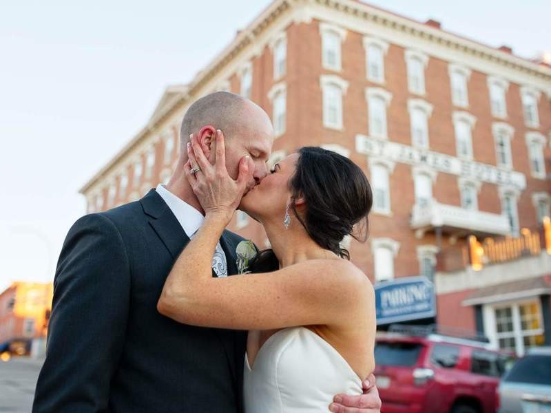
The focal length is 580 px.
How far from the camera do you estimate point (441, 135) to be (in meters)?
33.2

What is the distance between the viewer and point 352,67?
31.3 metres

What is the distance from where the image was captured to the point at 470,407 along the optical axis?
10417mm

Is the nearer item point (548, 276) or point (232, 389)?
point (232, 389)

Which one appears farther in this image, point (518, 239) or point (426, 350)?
point (518, 239)

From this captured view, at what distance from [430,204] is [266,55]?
40.1 feet

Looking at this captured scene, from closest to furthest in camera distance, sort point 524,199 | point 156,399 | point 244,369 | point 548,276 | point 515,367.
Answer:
point 156,399 → point 244,369 → point 515,367 → point 548,276 → point 524,199

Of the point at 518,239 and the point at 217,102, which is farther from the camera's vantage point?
the point at 518,239

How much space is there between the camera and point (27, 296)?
262 ft

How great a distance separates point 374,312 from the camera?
8.27ft

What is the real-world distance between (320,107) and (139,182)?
70.1 feet

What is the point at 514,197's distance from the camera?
34.6 metres

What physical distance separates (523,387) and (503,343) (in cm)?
1530

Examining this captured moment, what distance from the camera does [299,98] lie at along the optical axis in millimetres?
28996

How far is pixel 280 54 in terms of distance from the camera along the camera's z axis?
31140 mm

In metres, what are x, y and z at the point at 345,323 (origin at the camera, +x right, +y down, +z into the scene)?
(0.29, 0.49, 2.39)

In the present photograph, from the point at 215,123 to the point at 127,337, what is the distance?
104cm

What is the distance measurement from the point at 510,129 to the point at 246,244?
36.1 metres

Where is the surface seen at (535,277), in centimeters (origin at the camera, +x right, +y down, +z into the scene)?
(966, 265, 2132)

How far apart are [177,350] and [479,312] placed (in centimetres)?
2314

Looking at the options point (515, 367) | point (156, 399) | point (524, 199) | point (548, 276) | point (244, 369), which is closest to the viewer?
point (156, 399)

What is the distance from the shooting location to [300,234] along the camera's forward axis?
8.69ft

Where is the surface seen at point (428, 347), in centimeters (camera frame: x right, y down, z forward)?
(272, 251, 1024)
